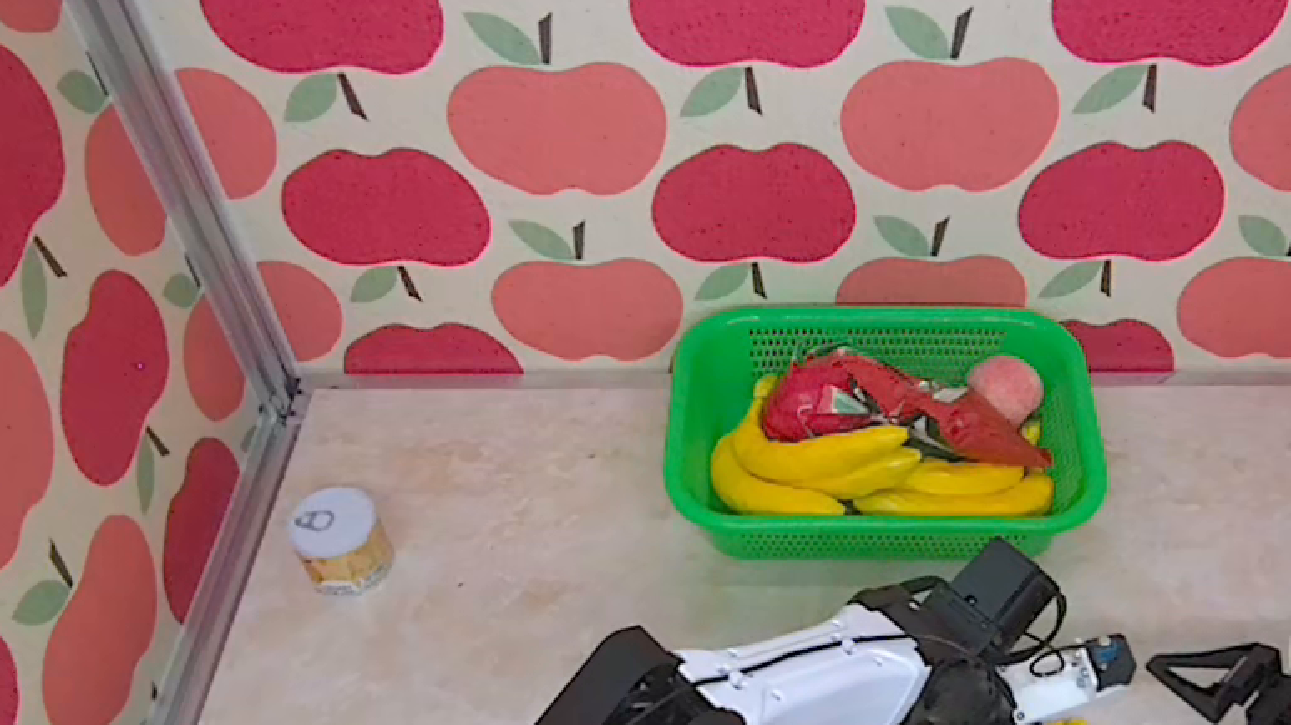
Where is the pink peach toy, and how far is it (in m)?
(1012, 383), 1.134 m
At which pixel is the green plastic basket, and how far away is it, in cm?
(717, 354), 115.3 cm
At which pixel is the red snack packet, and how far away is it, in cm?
(815, 395), 110.6 cm
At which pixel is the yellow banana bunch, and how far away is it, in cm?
(880, 471), 104.7 cm
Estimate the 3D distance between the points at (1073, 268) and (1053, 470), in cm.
21.6
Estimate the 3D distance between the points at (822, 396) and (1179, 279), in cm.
38.0
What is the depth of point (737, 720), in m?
0.583
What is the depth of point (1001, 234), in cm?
114.8
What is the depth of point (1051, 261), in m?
1.184
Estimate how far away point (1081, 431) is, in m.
1.068
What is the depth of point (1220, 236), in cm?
115.3
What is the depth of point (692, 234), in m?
1.140
